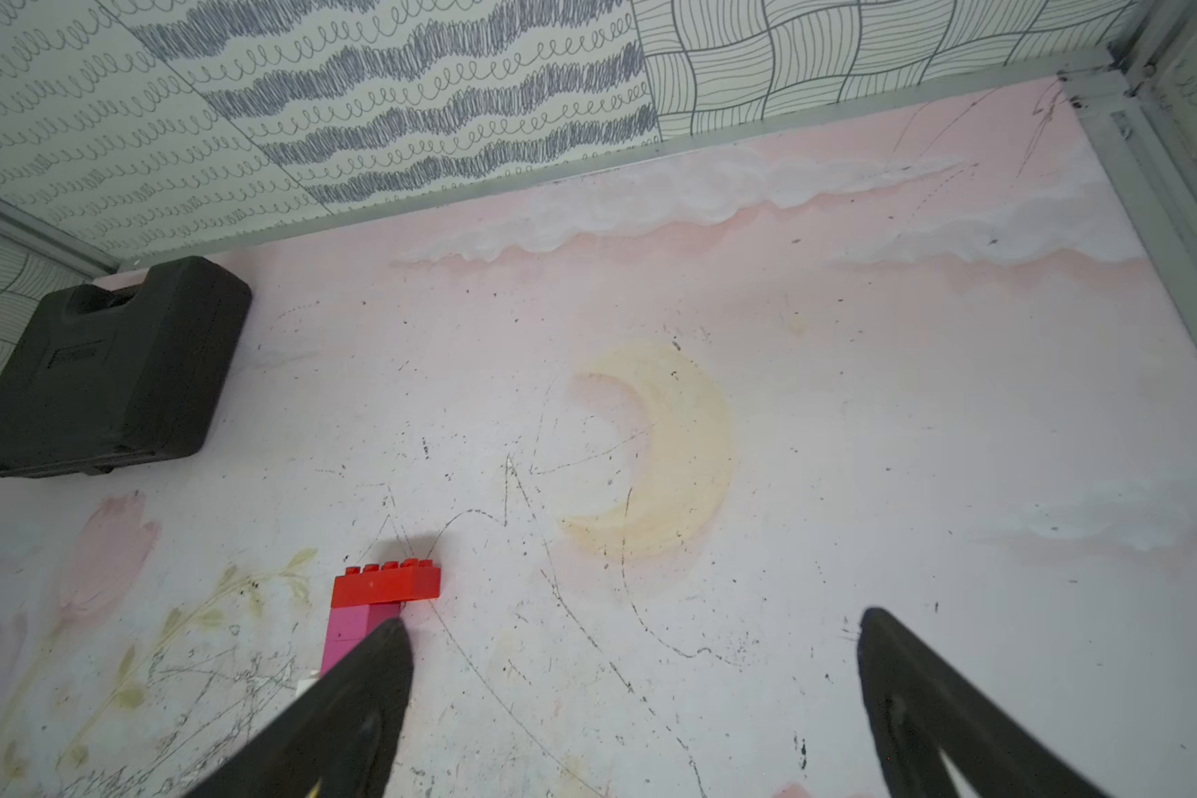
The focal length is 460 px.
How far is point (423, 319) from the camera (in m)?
0.440
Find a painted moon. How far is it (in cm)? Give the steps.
Pixel: (677, 493)
Endpoints: (640, 555), (666, 345)
Size in pixels = √((666 − 640)² + (555 − 345)²) = 212 px
Real size ≈ 14.5 cm
Depth = focal length × real size ÷ size in pixels = 460 × 14.5 ÷ 212 = 31.5 cm
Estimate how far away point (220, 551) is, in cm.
39.8
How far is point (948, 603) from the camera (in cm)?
25.7
